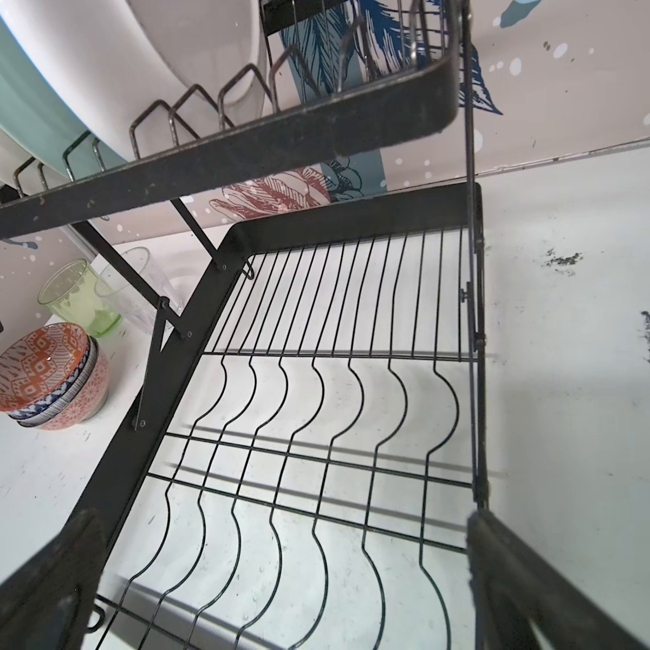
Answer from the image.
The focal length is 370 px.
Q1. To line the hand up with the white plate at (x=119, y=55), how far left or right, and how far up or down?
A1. left: 6.3 cm / up: 11.0 cm

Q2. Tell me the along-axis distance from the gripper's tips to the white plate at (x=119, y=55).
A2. 10.9 cm

